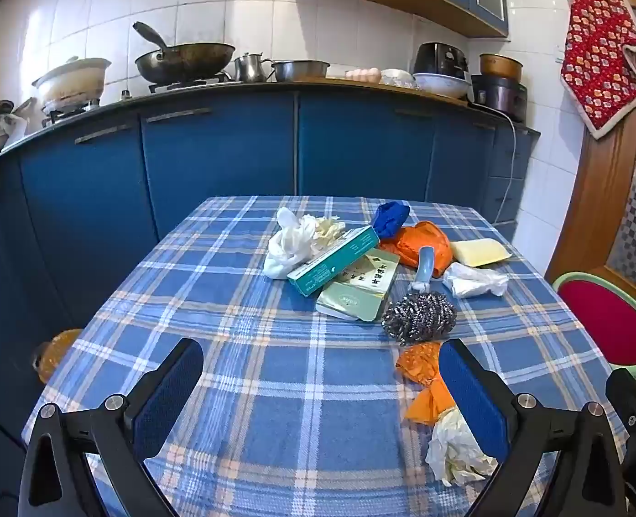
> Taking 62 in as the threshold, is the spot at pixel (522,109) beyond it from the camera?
No
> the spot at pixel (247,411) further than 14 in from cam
No
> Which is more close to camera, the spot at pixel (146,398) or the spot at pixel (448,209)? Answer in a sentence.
The spot at pixel (146,398) is nearer the lens.
